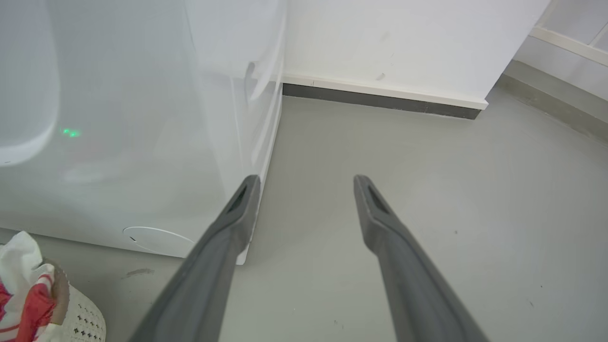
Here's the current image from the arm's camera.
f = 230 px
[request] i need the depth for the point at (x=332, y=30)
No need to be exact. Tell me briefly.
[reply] 676 millimeters.
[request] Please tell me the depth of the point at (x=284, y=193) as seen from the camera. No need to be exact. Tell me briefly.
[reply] About 555 millimeters.
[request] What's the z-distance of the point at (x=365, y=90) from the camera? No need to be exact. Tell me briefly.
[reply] It's about 783 millimeters away.
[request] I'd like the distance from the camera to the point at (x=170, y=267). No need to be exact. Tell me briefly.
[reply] I'd estimate 412 millimeters.
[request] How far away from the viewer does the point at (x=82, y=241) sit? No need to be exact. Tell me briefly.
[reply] Around 384 millimeters.
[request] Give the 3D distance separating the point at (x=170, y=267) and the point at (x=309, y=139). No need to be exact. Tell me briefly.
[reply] Just about 461 millimeters.
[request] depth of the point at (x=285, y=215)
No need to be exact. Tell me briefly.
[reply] It's roughly 516 millimeters from the lens.
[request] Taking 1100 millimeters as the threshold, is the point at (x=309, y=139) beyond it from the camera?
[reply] No
